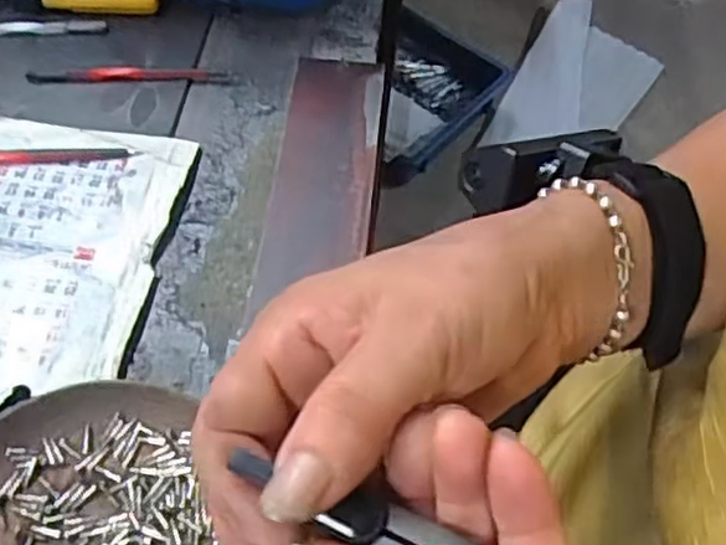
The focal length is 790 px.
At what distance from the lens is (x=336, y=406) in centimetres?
19.2

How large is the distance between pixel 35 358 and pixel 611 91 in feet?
4.294

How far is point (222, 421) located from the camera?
217mm

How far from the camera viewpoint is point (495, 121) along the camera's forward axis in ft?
4.436

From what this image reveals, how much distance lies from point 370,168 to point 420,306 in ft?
0.649

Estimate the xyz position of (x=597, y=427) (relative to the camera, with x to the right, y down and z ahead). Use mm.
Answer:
(104, 69, 349)

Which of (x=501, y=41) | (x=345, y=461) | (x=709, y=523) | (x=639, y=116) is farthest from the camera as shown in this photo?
(x=501, y=41)

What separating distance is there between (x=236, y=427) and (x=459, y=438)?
0.063 m

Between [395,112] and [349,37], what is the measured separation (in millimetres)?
777

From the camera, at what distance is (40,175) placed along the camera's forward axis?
38.8 cm

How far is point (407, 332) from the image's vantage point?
0.204 metres

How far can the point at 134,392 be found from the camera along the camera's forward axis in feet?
1.021

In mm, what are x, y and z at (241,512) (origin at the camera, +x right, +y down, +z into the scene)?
(-31, 60, 206)

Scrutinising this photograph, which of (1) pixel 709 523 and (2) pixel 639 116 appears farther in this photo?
(2) pixel 639 116

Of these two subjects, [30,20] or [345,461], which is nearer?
[345,461]

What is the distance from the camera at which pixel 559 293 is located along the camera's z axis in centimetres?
23.7

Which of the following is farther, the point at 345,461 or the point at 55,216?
the point at 55,216

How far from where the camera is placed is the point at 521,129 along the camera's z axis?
1.387 meters

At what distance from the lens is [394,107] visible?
1.234 meters

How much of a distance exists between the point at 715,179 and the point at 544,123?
115.6 centimetres

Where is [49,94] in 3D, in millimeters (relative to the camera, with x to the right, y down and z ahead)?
(-165, -94, 419)

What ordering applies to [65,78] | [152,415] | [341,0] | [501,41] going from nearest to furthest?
[152,415]
[65,78]
[341,0]
[501,41]

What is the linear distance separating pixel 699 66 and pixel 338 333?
66.80 inches
